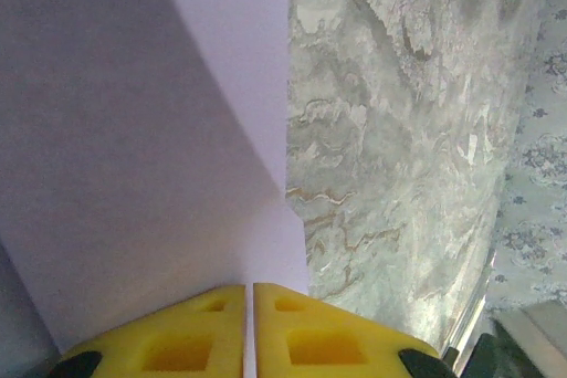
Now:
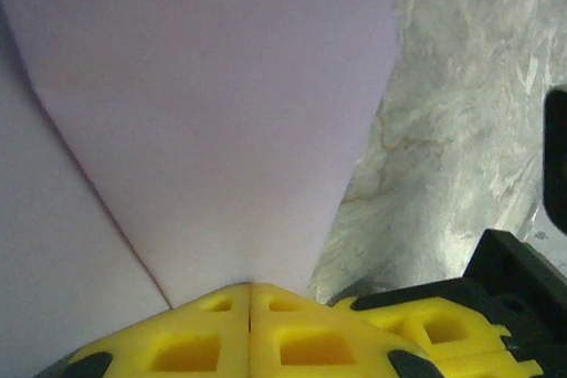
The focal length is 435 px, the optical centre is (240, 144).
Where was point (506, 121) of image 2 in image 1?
[454, 192]
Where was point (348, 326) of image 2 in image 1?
on the gripper
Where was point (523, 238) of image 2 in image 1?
[485, 284]
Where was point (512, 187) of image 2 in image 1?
[467, 243]
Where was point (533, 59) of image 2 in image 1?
[472, 136]
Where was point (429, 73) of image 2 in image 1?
[381, 180]
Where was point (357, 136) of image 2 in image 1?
[325, 248]
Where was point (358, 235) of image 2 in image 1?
hidden
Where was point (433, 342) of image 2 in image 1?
out of view
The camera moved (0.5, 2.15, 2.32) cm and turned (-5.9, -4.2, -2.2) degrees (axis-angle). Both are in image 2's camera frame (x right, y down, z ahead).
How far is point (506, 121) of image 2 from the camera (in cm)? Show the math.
Same point in image 1: (454, 192)
Lens distortion: small
With the camera's turn undone = (454, 192) rotated by (5.9, 4.2, 2.2) degrees = (492, 157)
Disparity in y = 157 - 121 = 36 px
Pixels from centre = 157 - 144 = 13 px
Depth = (focal length * move down - pixels from centre * move ahead) / disparity = (435 * 2.15 - 13 * 2.32) / 36 = (935.25 - 30.16) / 36 = 905.09 / 36 = 25.1 cm
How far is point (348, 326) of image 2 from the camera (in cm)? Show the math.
Same point in image 1: it moves with the camera, so can't triangulate
Depth ~ 7.0 cm
